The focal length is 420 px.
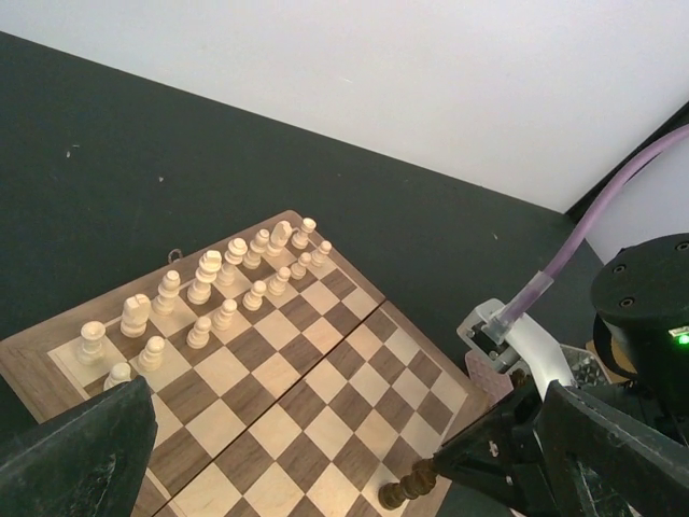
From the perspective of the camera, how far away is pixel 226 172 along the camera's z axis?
0.496m

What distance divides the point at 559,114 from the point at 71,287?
787 millimetres

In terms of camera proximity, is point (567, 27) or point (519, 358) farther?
point (567, 27)

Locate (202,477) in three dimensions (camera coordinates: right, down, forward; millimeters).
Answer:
(-89, 134, 260)

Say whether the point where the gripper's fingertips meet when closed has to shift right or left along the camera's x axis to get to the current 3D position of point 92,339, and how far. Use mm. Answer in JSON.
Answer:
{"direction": "left", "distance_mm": 155}

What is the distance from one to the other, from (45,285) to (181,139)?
0.816ft

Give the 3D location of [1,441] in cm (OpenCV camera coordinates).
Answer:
(-20.0, 10.4, 24.2)

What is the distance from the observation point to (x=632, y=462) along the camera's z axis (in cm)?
6.5

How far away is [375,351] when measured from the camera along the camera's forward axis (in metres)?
0.388

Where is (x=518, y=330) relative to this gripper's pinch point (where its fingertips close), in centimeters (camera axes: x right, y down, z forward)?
(10.3, 0.8, 15.8)

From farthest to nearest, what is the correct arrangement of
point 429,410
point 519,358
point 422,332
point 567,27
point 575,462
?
point 567,27 → point 422,332 → point 429,410 → point 519,358 → point 575,462

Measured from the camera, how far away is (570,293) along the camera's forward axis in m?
0.694

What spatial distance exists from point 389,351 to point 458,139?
0.497m

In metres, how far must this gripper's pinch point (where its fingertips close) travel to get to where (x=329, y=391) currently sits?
0.255

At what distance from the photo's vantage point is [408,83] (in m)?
0.655

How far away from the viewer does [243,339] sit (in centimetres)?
33.5

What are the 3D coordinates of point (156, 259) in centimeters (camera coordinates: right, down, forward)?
(-16.9, -0.2, 37.5)

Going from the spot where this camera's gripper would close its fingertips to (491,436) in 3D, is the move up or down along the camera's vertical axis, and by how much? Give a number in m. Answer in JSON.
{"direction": "down", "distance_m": 0.076}

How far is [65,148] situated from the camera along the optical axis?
41.0 cm

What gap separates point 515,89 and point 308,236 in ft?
1.612

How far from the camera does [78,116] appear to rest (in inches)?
17.60

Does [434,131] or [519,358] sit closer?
[519,358]

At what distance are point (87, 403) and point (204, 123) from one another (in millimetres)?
525

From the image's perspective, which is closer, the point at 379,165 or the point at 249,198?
the point at 249,198

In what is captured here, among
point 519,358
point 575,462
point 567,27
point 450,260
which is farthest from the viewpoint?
point 567,27

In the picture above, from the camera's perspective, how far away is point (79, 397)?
0.257 meters

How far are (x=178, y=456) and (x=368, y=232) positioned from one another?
354 millimetres
